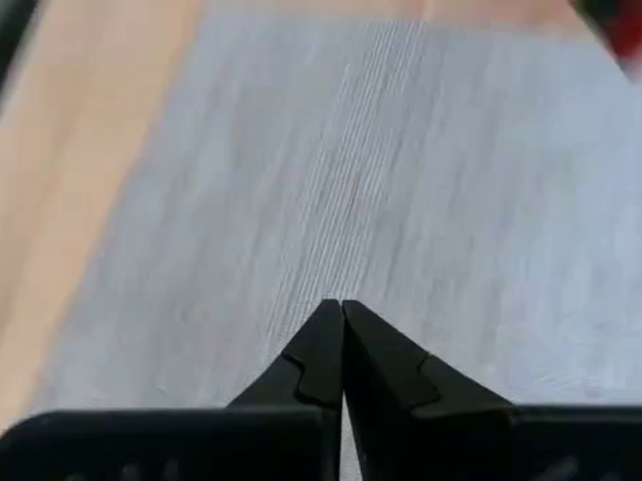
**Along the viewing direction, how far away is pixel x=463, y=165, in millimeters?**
The camera is 177 mm from pixel x=463, y=165.

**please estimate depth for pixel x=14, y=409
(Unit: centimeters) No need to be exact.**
Close to 17 cm.

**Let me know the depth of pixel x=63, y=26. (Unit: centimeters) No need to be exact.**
Its depth is about 23 cm.

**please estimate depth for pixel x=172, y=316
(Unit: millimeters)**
Roughly 171 mm.

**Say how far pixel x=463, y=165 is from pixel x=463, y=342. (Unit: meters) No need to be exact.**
I get 0.07 m.

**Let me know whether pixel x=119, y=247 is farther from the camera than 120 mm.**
yes

